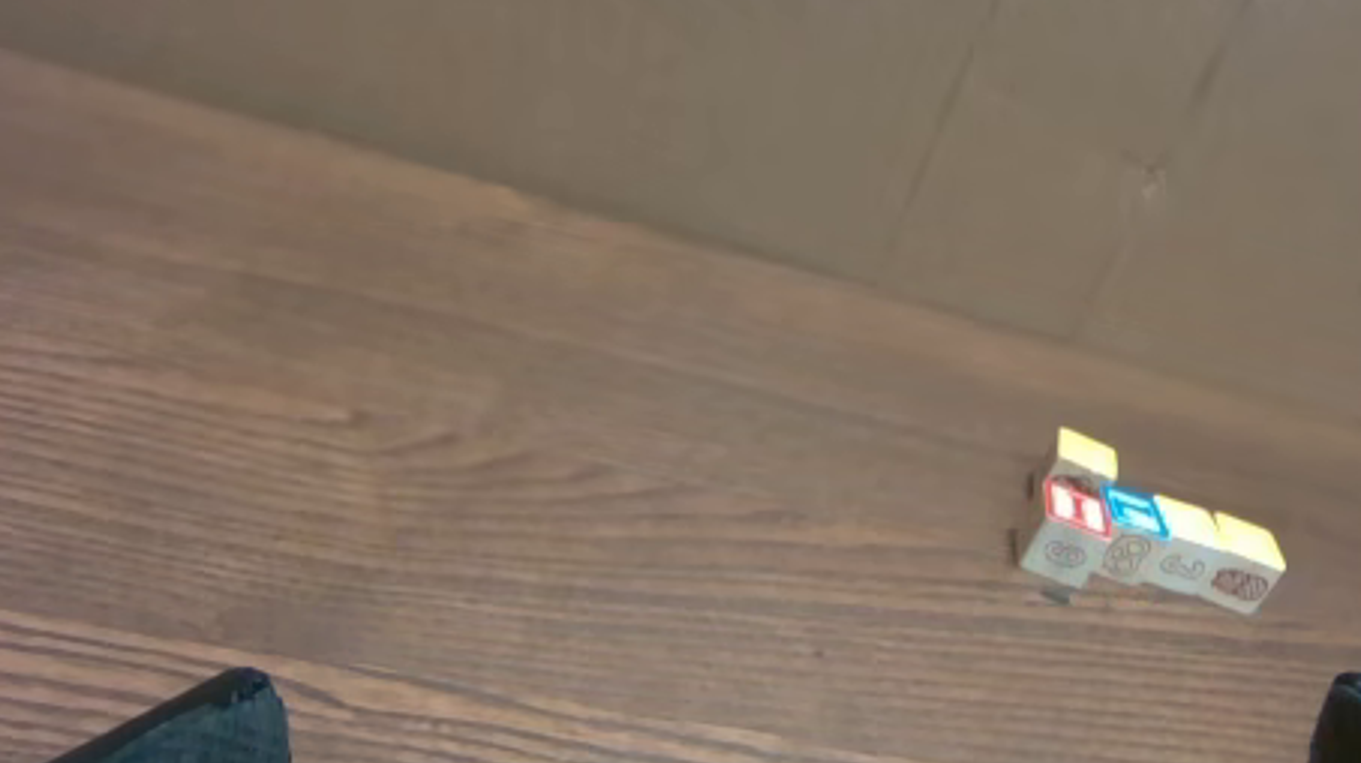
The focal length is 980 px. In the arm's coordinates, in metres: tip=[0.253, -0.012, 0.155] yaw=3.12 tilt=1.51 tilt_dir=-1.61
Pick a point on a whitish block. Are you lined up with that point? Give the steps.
Whitish block: pixel (1245, 575)
Spot straight below the gripper: below the image
Offset right in the image ≈ 0.272 m
Offset up in the image ≈ 0.280 m
Image right, in the arm's axes = (cos(yaw), sin(yaw)) = (cos(3.12), sin(3.12)) = (-1.000, 0.022)
Image up, in the arm's axes = (-sin(yaw), cos(yaw)) = (-0.022, -1.000)
Move = offset right × image right + offset up × image up = 0.272 × (-1.000, 0.022) + 0.280 × (-0.022, -1.000) = (-0.278, -0.274) m
Goal = tip + move = (0.253, -0.012) + (-0.278, -0.274) = (-0.025, -0.286) m
Distance to move = √((-0.278)² + (-0.274)²) = 0.390 m
Lined up (within 0.02 m)? 0.390 ≥ 0.02, so no
